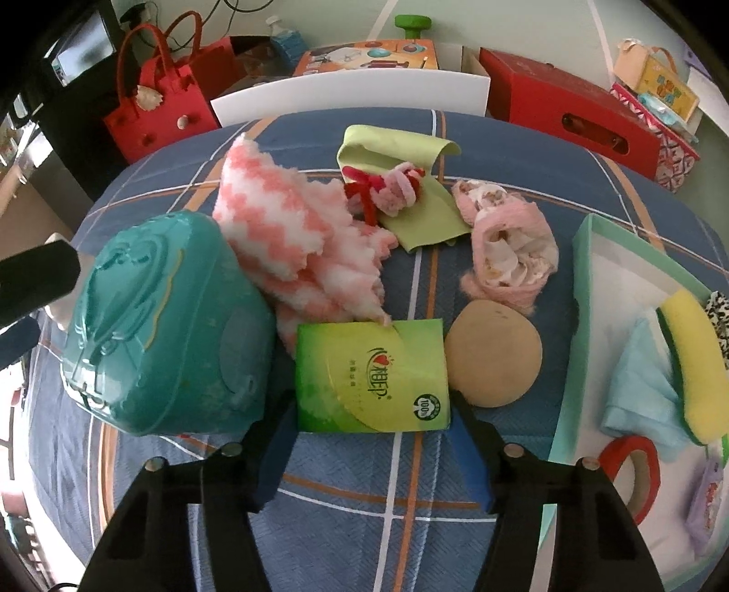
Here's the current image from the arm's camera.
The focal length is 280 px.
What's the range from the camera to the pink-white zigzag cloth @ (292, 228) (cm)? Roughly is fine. 11 centimetres.
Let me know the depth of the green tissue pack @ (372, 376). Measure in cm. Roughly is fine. 11 centimetres.
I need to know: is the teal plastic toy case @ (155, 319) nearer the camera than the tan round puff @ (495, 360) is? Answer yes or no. Yes.
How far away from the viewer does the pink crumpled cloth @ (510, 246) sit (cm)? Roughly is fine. 12 centimetres.
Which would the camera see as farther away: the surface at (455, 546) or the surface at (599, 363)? The surface at (599, 363).
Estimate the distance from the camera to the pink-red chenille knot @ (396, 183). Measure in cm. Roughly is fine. 14 centimetres.
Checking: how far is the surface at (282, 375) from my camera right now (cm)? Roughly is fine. 14 centimetres.
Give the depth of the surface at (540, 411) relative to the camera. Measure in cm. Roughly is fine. 12 centimetres.
